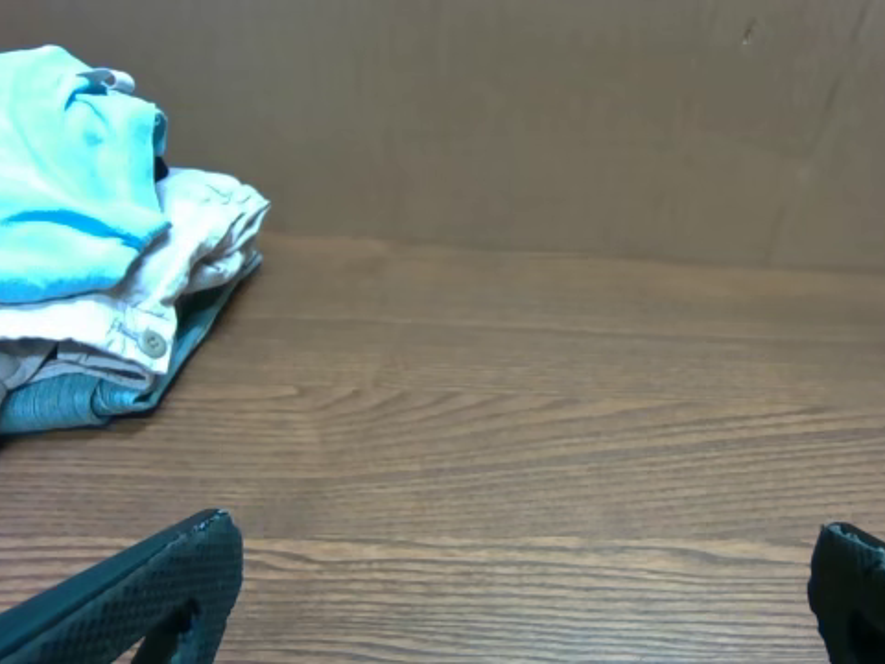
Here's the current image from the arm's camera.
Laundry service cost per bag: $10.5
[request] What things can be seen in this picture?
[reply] A stack of folded fabric items in light blue, white and teal, a brown wood-grain surface, a plain brown backdrop and two dark gripper fingers.
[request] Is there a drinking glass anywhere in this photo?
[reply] No, there isn't.
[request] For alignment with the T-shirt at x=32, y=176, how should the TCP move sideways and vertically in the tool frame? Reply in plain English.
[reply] 10.1 inches to the left and 0.4 inches up in the end effector's frame.
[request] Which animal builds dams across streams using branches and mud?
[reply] The beaver builds dams across streams using branches and mud.
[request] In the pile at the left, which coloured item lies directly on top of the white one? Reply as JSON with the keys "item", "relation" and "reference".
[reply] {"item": "light blue cloth", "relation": "on", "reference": "white garment"}
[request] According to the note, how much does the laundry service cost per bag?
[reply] The laundry service costs $10.5 per bag.
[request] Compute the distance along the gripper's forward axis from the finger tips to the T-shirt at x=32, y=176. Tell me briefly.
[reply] 9.4 inches from the fingertips.
